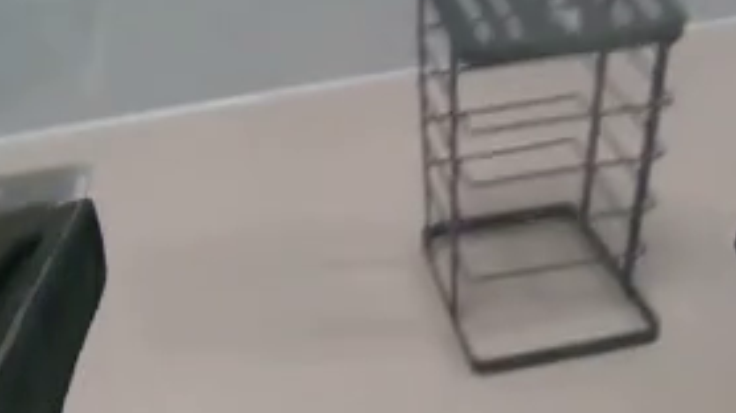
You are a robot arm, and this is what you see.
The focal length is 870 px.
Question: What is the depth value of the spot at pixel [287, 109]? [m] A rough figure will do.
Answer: 0.80 m

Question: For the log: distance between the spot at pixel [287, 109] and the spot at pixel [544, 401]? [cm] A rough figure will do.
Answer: 43 cm

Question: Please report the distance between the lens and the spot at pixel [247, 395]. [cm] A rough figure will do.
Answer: 47 cm

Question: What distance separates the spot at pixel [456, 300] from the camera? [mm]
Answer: 527 mm

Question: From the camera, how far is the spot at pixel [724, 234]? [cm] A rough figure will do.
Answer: 58 cm

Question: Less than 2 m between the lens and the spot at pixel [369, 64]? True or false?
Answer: True

